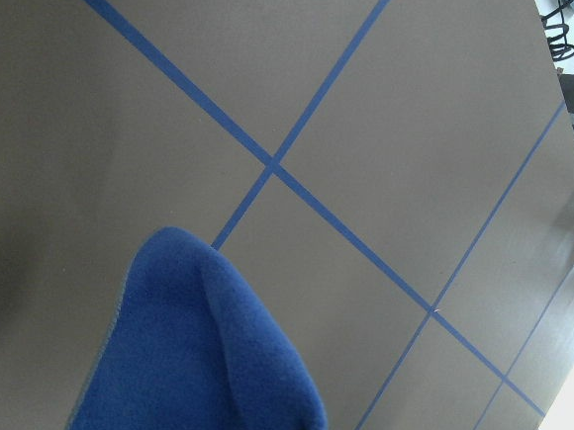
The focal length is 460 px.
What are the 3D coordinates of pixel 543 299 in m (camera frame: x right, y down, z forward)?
(0.523, 0.172, 0.945)

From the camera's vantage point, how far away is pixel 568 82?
90.9 cm

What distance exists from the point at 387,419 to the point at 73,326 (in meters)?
0.524

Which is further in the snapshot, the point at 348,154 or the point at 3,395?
the point at 348,154

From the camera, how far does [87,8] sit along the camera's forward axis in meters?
0.297

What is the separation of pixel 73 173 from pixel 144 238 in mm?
77

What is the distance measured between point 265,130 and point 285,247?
125mm

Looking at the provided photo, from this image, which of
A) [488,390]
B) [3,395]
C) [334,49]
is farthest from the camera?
[488,390]

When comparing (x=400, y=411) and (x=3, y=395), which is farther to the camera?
(x=400, y=411)

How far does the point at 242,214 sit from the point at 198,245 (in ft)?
0.628

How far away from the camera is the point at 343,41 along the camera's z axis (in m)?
0.433

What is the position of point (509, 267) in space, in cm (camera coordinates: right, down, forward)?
(38.3, 9.0, 79.9)

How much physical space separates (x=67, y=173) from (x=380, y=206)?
1.122 ft

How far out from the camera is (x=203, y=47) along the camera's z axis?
1.159 feet

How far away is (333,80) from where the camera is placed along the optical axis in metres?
0.440

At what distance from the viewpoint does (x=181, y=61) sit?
1.134ft

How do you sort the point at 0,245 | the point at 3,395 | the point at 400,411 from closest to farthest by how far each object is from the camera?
1. the point at 0,245
2. the point at 3,395
3. the point at 400,411

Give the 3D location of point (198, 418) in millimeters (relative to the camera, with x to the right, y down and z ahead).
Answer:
(-35, 80, 179)

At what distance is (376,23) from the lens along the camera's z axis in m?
0.450

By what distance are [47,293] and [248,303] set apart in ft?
0.706

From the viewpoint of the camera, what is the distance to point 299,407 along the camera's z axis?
0.157 metres

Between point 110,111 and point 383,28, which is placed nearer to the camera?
point 110,111

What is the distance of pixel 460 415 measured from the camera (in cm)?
86.9
